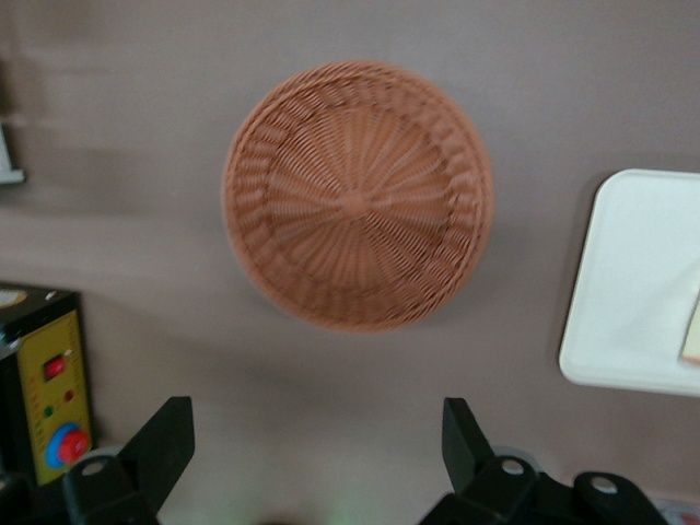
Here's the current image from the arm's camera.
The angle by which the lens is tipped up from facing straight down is 17 degrees.
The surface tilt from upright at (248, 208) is 35 degrees.
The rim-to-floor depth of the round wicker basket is 46 mm.
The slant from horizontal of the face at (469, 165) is 61 degrees.
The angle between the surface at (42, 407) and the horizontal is 90 degrees.
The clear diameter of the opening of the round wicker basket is 273 mm.
